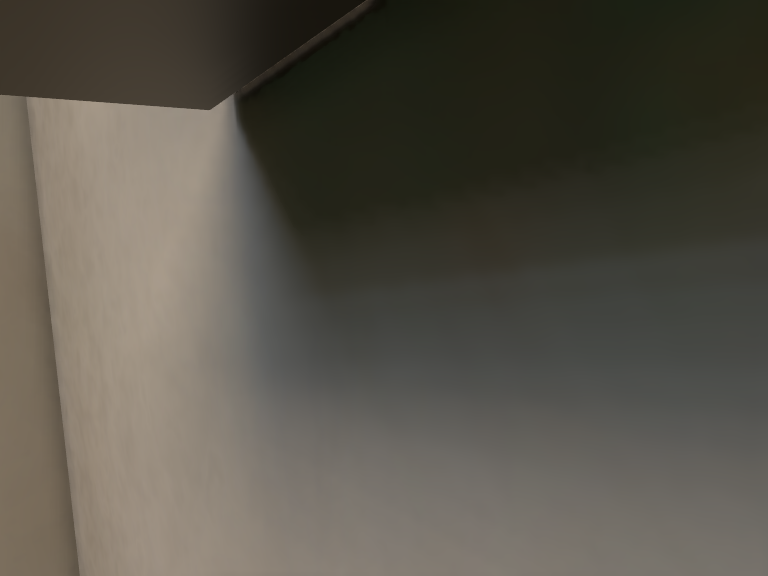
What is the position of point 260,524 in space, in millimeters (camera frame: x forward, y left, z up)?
(586, 107, -205)

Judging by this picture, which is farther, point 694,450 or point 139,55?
point 139,55

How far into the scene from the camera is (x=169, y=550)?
788 millimetres

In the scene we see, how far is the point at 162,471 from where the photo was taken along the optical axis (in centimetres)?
78.3

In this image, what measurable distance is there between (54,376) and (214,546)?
2.190 ft

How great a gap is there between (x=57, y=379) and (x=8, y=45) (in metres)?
0.94

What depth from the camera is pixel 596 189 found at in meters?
0.29

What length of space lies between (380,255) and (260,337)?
0.18m

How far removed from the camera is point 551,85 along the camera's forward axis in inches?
11.96

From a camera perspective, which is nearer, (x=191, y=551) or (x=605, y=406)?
(x=605, y=406)

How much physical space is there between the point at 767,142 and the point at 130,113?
0.69 meters

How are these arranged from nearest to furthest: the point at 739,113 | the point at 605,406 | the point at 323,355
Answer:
the point at 739,113, the point at 605,406, the point at 323,355

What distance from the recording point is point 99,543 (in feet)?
3.47

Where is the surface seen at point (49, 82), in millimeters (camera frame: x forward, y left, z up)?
(440, 218, 134)

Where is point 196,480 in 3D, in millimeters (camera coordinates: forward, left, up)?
(699, 194, -199)

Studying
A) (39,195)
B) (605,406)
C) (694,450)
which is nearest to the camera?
(694,450)

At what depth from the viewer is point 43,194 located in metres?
1.15

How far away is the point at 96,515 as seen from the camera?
1056 millimetres

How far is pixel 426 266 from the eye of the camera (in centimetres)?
38.2

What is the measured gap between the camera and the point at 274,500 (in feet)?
1.84

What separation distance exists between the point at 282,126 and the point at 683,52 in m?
0.31

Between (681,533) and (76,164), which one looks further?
(76,164)

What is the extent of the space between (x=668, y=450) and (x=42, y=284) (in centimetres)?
116.4
